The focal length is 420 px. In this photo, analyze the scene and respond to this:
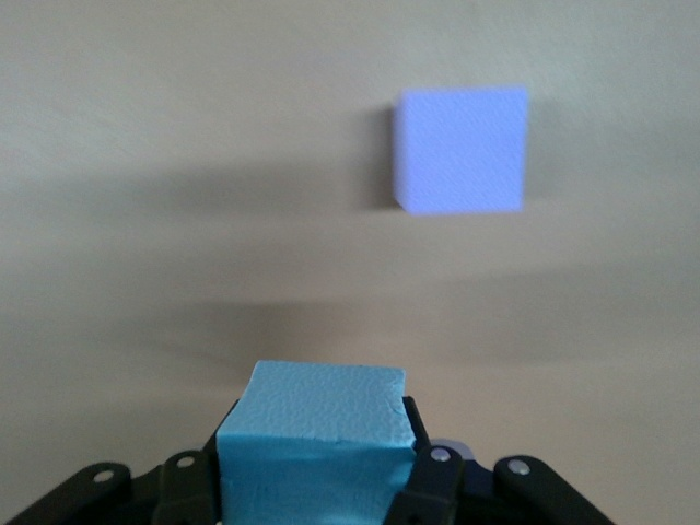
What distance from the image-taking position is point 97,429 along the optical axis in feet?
1.06

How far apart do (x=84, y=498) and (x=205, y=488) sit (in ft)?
0.09

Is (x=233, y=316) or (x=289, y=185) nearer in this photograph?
(x=289, y=185)

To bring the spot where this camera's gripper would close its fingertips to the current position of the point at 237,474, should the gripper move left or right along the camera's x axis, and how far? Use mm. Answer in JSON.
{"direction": "left", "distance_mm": 23}

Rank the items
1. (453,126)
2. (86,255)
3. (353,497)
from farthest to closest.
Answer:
(86,255), (453,126), (353,497)

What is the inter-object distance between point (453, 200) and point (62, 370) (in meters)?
0.30

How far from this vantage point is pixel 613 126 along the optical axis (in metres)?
0.26

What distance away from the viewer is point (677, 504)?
1.106 ft

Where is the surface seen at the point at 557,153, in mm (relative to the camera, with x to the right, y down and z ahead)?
(128, -70, 264)

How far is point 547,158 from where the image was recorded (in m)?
0.27

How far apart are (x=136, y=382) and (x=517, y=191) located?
0.953ft

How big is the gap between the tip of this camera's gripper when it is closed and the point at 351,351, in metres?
0.14

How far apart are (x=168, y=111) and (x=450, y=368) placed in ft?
0.83

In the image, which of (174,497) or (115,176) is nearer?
(174,497)

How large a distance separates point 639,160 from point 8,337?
0.45 m

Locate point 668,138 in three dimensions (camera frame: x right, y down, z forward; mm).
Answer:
(197, -78, 261)

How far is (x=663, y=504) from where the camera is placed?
1.107 feet

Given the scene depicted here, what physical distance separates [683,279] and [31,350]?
46.3cm

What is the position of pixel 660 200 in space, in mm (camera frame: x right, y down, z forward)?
(199, -41, 271)

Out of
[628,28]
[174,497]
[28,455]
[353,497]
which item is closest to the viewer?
[174,497]

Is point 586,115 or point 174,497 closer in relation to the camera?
point 174,497

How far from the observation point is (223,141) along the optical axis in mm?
264

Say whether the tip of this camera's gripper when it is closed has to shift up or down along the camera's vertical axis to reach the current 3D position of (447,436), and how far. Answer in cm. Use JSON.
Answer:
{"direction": "down", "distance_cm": 7.2}

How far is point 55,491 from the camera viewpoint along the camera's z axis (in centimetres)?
10.1

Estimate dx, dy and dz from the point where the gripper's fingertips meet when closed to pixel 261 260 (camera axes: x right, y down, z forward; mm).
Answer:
(-50, -62, 121)

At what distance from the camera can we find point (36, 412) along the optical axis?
31.9cm

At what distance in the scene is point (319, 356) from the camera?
0.997ft
